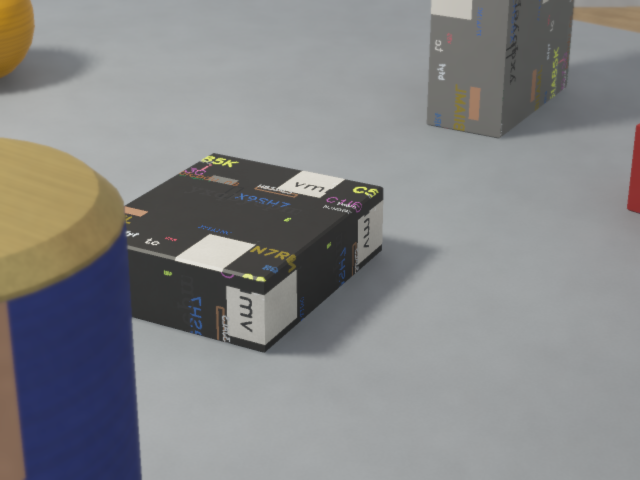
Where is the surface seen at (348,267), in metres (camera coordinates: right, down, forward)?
(0.010, 0.010, 0.455)

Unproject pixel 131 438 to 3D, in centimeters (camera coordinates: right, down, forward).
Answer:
(-3.2, 3.4, 22.5)

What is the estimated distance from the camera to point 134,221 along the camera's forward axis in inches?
17.30

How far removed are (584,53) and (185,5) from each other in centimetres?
24.6

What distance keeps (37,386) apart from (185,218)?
0.806 feet

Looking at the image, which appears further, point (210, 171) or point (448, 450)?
point (210, 171)

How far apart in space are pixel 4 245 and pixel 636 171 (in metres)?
0.36

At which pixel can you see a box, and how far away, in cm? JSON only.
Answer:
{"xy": [246, 247], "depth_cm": 42.1}

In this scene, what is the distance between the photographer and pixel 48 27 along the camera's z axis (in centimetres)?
75.3

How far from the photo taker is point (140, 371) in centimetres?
40.1

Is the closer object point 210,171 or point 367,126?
point 210,171

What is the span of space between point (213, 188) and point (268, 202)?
2.4cm

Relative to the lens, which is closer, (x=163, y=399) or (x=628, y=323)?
(x=163, y=399)

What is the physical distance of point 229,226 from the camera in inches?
17.16

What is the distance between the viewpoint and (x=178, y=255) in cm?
41.5

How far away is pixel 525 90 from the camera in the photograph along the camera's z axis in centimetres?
60.3

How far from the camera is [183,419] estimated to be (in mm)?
377

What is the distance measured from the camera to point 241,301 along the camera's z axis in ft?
1.34
